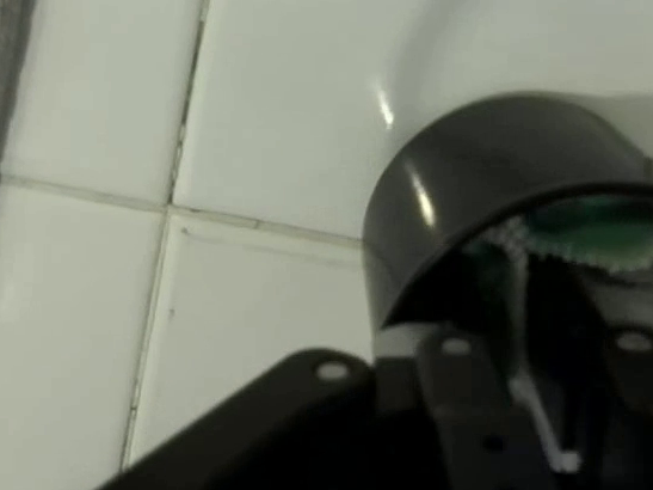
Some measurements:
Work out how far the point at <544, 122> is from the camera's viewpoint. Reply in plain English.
From the lens, the point at <544, 122> is about 18.7 cm away.
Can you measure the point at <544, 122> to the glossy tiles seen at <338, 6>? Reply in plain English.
The segment joining the point at <544, 122> and the glossy tiles seen at <338, 6> has a length of 5.2 cm.
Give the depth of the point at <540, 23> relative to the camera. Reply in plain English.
Seen from the camera, the point at <540, 23> lies at a depth of 19.7 cm.
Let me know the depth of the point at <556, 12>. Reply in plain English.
The picture puts the point at <556, 12> at a depth of 19.6 cm.
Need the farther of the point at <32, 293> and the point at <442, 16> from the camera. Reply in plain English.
Of the point at <32, 293> and the point at <442, 16>, the more distant from the viewpoint is the point at <32, 293>.
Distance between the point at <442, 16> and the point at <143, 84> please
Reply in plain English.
Measured in 3D, the distance from the point at <442, 16> to the point at <143, 84> is 7.0 cm.
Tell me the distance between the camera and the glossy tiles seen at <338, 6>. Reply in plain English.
The range from the camera to the glossy tiles seen at <338, 6> is 19.3 cm.
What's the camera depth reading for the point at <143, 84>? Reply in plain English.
From where the picture was taken, the point at <143, 84> is about 20.0 cm away.
